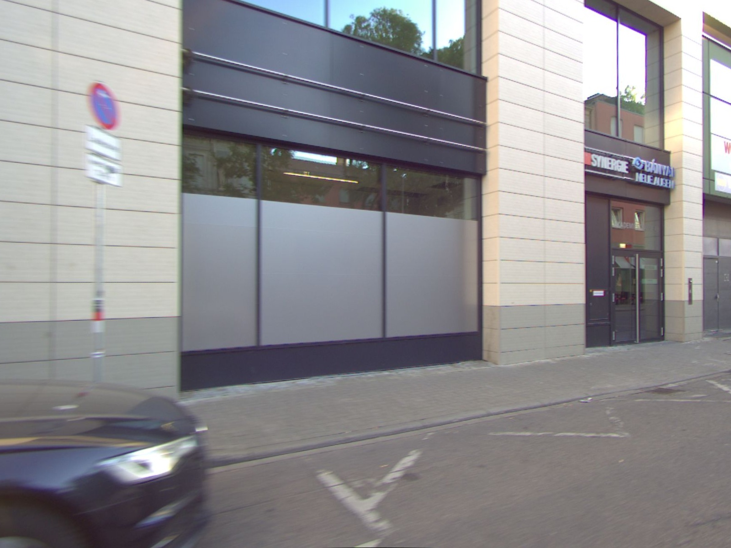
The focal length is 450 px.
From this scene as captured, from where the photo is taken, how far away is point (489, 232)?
865 centimetres

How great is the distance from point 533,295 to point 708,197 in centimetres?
955

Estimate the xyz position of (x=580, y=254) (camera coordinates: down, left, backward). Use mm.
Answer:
(-404, -4717, -9691)

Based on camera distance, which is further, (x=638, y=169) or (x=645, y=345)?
(x=638, y=169)

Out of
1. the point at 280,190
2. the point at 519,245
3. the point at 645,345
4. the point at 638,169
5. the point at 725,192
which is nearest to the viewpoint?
the point at 519,245

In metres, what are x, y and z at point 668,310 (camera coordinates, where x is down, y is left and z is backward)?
(0.95, -8.21, -11.88)

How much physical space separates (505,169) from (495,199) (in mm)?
648

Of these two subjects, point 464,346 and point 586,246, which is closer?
point 464,346

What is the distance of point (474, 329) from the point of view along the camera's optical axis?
8.87m

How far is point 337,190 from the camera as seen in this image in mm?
44533

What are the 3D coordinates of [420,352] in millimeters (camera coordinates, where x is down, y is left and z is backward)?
(1393, -1019, -8251)

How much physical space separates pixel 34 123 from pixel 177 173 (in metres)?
1.53

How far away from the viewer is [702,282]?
45.0 feet

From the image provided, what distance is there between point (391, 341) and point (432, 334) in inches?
35.3

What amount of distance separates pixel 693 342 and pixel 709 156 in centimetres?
591

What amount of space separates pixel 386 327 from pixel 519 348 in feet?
9.45

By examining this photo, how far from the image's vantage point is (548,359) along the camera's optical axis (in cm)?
859

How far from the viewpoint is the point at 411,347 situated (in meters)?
8.20

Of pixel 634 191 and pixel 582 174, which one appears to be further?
pixel 634 191

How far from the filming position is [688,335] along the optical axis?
1155cm

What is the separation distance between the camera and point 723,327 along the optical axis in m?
13.0

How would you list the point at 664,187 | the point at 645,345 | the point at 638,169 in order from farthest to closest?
the point at 664,187 → the point at 638,169 → the point at 645,345

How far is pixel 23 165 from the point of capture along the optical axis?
202 inches
